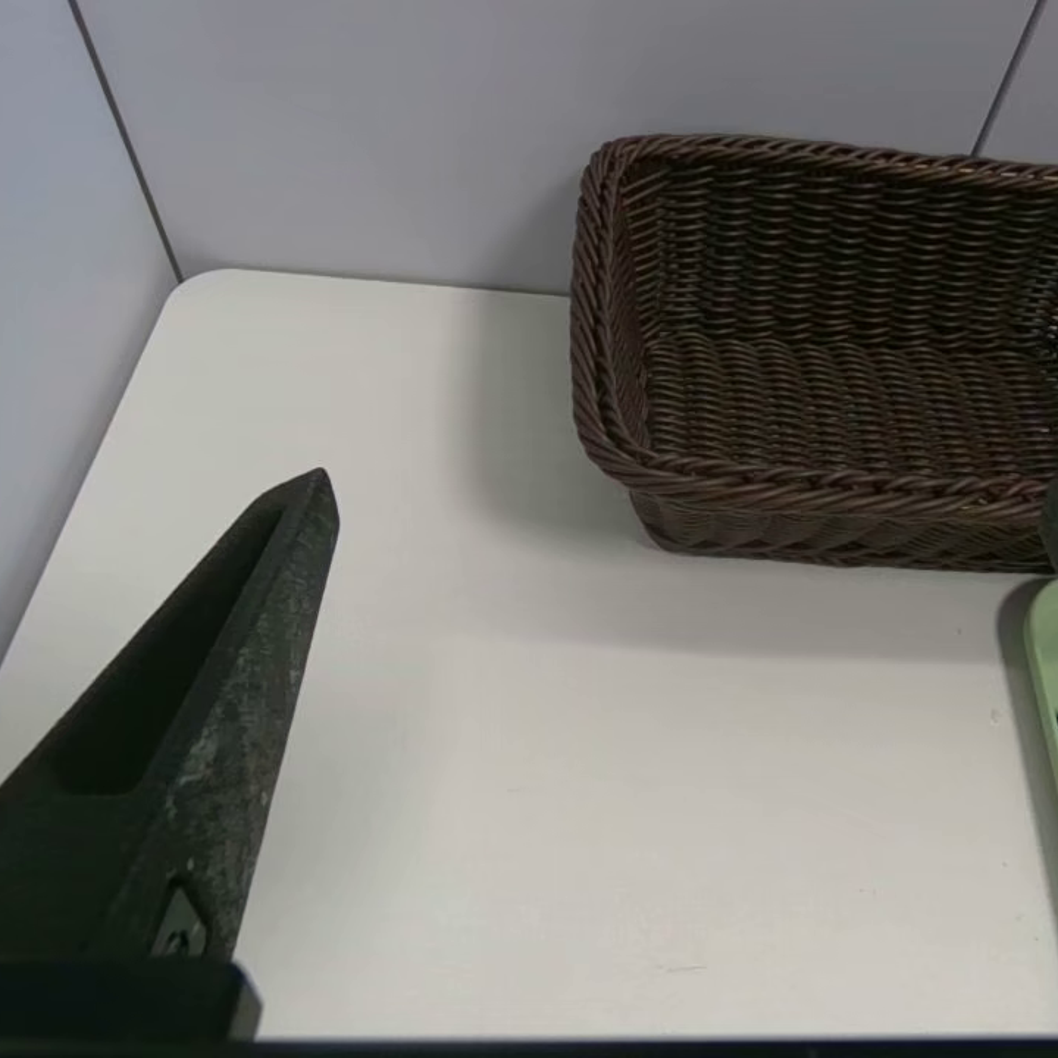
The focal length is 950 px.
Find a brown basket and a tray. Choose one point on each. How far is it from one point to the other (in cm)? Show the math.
Brown basket: pixel (936, 340), depth ≈ 50.2 cm
Tray: pixel (1054, 663), depth ≈ 40.7 cm
Gap in the image plane ≈ 15.8 cm
Depth gap = 50.2 − 40.7 = 9.5 cm
Total distance = √(gap in the image plane² + depth gap²) = √(15.8² + 9.5²) = 18.4 cm
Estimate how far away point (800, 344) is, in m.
0.498
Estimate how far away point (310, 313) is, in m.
0.506
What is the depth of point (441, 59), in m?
0.418
